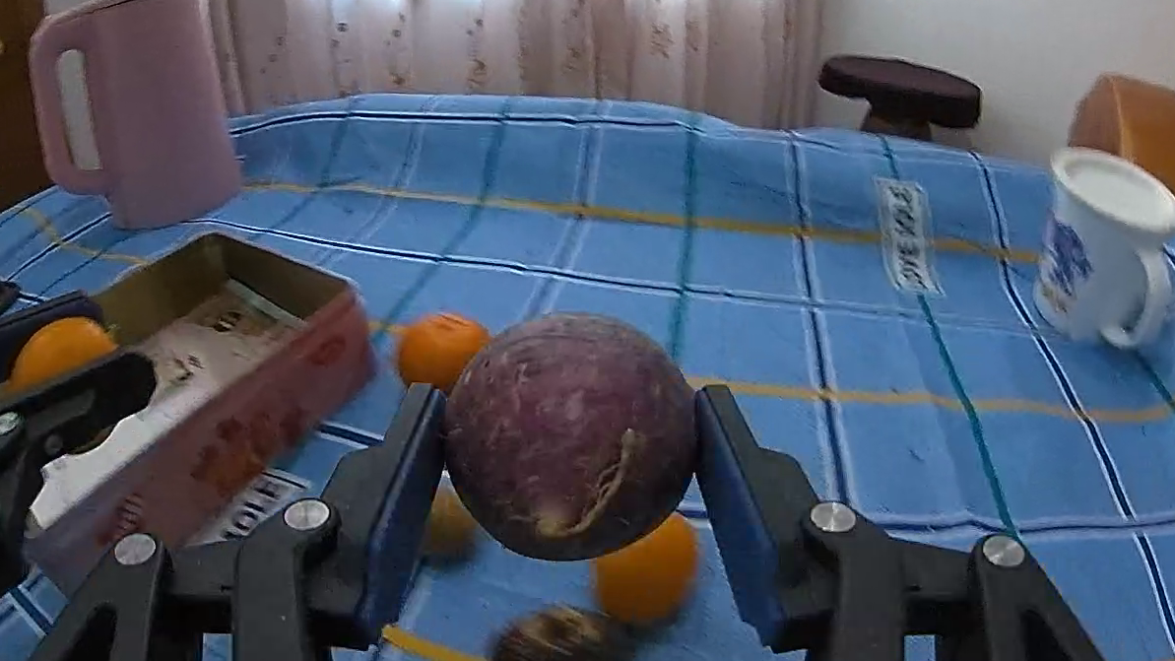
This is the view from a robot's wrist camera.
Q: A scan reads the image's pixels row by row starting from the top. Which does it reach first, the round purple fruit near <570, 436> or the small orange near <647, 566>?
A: The round purple fruit
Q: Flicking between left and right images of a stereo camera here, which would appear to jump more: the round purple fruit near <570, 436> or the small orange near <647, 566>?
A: The round purple fruit
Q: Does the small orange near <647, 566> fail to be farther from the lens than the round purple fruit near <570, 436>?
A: No
